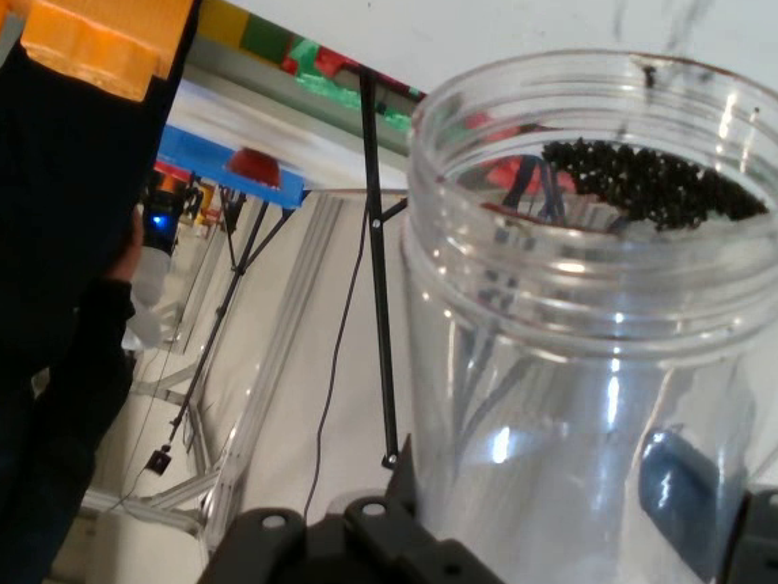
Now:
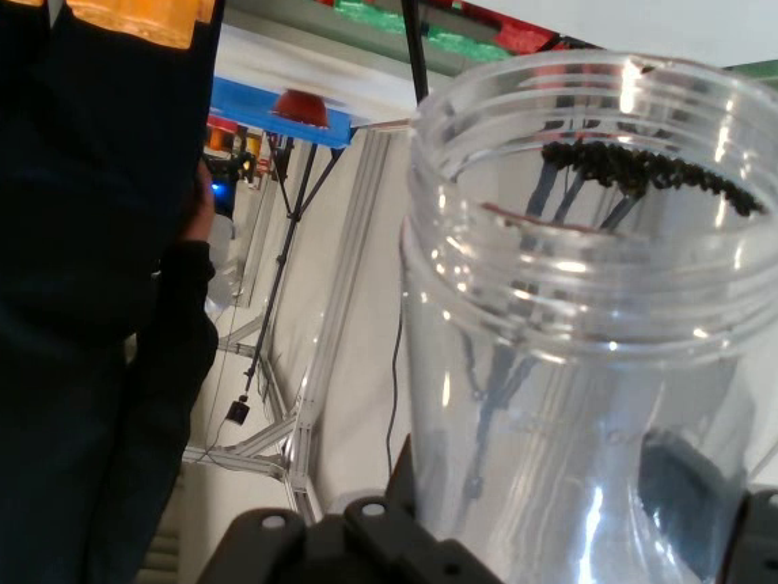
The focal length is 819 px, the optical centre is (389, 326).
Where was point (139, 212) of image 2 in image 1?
[72, 257]
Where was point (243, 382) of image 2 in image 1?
[168, 431]
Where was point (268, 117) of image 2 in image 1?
[221, 171]
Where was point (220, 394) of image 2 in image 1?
[142, 442]
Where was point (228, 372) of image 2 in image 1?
[153, 420]
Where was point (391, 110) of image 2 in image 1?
[344, 179]
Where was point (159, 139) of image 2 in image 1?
[102, 186]
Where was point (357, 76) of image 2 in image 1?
[312, 143]
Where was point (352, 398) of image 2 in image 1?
[278, 458]
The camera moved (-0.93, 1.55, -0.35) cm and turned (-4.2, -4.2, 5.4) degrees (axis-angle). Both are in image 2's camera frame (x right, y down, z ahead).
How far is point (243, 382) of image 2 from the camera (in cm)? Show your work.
Match in image 1: (168, 431)
Lens distortion: small
With the camera's turn undone = (168, 431) rotated by (4.2, 4.2, -5.4) degrees = (240, 386)
Disparity in y = 386 − 382 = 4 px, too small to triangulate
Depth by eye ≈ 496.0 cm
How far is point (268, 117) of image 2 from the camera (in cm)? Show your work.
Match in image 1: (221, 171)
Lens distortion: small
With the camera's turn undone = (221, 171) rotated by (4.2, 4.2, -5.4) degrees = (264, 124)
Disparity in y = 124 − 117 = 7 px, too small to triangulate
Depth by eye ≈ 216.4 cm
